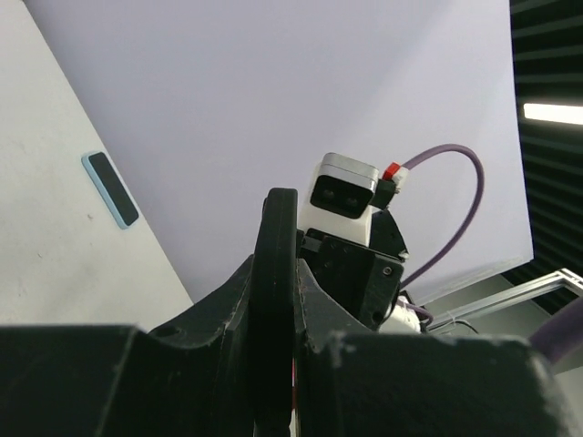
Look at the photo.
What depth would a depth sensor at the camera report for point (x=530, y=391)? Reply in plain English.
=> 3.0 centimetres or so.
Looking at this photo, would you say point (x=546, y=15) is nearer to the camera than point (x=251, y=366)? Answer yes or no.
=> no
What's the distance from my viewpoint to point (x=476, y=264)? Reply in plain English.
=> Approximately 103.1 centimetres.
Point (x=37, y=164): how much farther than point (x=271, y=257)? Reply in plain English.
=> About 40.7 centimetres further away.
Estimate the camera's range to point (x=472, y=314). Reply in plain English.
=> 93.8 centimetres from the camera.
